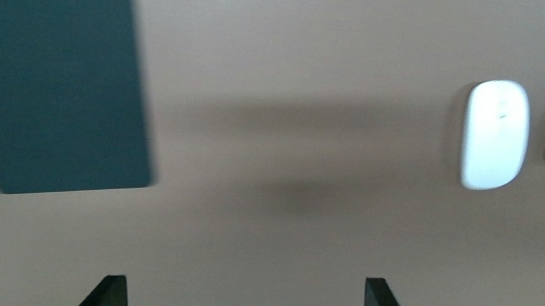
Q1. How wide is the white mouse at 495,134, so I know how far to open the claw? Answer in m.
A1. 0.063 meters

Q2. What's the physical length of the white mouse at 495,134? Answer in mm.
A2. 112 millimeters

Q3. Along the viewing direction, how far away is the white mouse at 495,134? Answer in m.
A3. 0.394 meters

